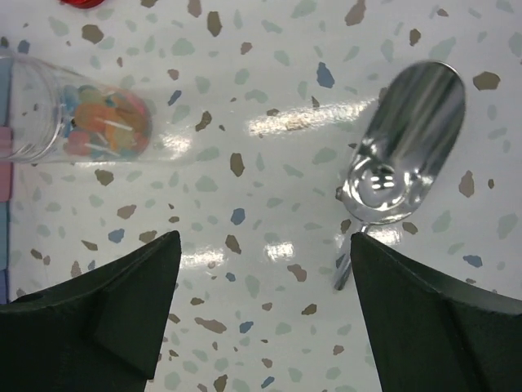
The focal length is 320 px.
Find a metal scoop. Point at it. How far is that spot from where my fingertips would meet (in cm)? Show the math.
Where the fingertips would meet: at (264, 239), depth ≈ 14.9 cm
Metal scoop: at (404, 147), depth ≈ 24.2 cm
Ahead = object depth − fingertip depth = 24.2 − 14.9 = 9.3 cm
Right of the fingertips ≈ 10.5 cm
Down from the fingertips ≈ -5.8 cm
Straight-line distance = √(ahead² + right² + down²) = √(9.3² + 10.5² + (-5.8)²) = 15.2 cm
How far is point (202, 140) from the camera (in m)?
0.282
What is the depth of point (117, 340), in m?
0.089
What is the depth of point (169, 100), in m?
0.282
